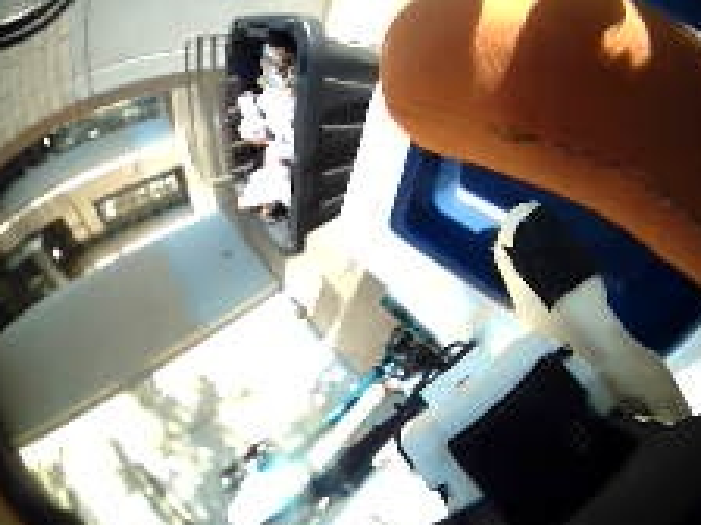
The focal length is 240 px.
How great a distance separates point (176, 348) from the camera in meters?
2.549

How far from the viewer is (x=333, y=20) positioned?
85.2 cm

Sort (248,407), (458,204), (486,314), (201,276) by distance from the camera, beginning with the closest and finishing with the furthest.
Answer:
(458,204), (486,314), (248,407), (201,276)

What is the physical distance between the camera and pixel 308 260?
236.8 centimetres

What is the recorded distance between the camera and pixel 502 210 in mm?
193

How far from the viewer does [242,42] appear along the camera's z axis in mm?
398

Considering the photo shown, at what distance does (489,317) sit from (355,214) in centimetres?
23.8

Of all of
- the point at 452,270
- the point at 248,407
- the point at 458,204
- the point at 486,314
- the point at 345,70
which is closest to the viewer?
the point at 452,270

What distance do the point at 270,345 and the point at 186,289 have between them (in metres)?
1.434

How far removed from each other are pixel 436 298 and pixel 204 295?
11.347 ft

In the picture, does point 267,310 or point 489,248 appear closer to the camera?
point 489,248

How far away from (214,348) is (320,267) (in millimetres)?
1842

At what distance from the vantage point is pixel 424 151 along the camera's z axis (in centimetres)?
13.6

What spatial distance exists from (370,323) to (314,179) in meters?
1.771

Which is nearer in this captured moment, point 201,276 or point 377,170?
point 377,170

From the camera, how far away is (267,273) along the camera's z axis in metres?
3.439

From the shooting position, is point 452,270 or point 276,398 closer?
point 452,270

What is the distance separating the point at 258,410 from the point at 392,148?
3.084 meters

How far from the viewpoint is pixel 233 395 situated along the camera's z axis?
2477 mm

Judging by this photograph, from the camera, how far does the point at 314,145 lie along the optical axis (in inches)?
15.06

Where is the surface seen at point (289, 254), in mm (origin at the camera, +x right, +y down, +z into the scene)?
(-155, -17, 598)

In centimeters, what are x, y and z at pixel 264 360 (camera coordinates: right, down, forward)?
(-105.1, 123.4, 280.6)

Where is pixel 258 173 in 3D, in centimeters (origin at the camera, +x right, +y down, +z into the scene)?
(-25.4, -23.3, 59.0)
